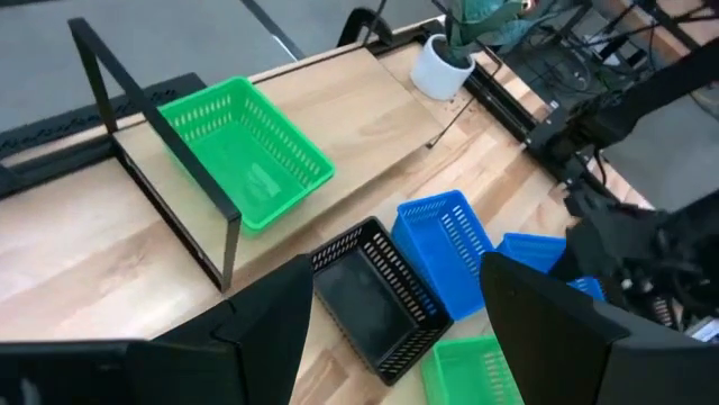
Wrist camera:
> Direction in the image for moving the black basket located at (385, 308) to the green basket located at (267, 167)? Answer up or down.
up
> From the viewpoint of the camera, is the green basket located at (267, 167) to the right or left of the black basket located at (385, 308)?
left
